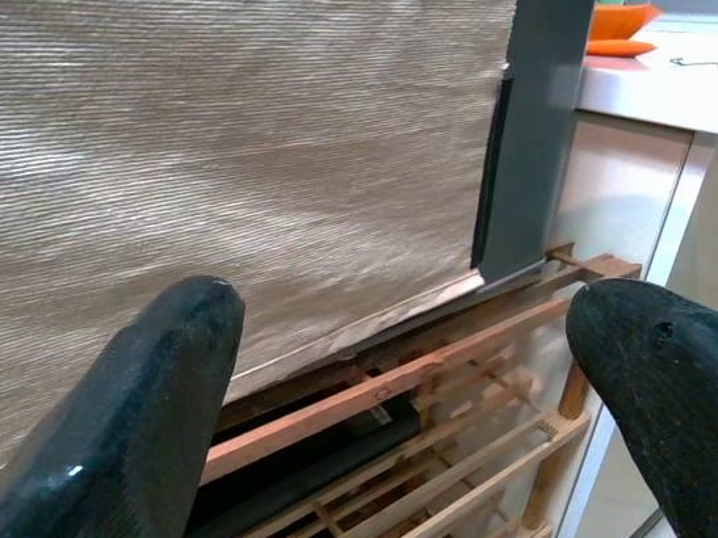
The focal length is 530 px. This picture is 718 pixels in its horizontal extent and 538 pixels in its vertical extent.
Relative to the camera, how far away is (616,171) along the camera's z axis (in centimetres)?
47.0

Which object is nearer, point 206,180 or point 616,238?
point 206,180

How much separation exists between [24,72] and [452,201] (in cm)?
21.5

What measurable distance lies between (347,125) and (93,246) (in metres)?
0.117

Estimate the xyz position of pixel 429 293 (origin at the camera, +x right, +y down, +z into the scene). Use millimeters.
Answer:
(43, 15, 322)

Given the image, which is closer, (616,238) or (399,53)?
(399,53)

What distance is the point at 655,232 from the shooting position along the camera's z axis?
1.497 ft

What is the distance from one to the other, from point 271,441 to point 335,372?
0.057 metres

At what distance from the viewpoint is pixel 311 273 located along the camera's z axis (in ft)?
0.839

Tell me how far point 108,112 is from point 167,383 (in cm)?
14.5

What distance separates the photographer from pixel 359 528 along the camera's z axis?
0.420 metres

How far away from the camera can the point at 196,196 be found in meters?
0.207

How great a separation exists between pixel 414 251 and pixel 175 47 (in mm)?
166

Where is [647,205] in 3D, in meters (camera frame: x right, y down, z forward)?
(0.254, -0.056, 0.456)

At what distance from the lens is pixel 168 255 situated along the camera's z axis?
207 mm

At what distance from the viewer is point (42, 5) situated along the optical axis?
15.7 centimetres

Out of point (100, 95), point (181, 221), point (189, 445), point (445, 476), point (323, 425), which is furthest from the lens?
point (445, 476)

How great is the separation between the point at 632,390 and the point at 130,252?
0.175m

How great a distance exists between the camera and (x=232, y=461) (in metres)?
0.266

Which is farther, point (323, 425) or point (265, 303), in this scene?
point (323, 425)

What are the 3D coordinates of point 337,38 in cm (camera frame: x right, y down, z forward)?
(-0.9, -9.7, 21.8)

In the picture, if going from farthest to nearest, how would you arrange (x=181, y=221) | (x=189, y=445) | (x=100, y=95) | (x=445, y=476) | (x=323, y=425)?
(x=445, y=476)
(x=323, y=425)
(x=181, y=221)
(x=100, y=95)
(x=189, y=445)

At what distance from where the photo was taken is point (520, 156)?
0.338 meters
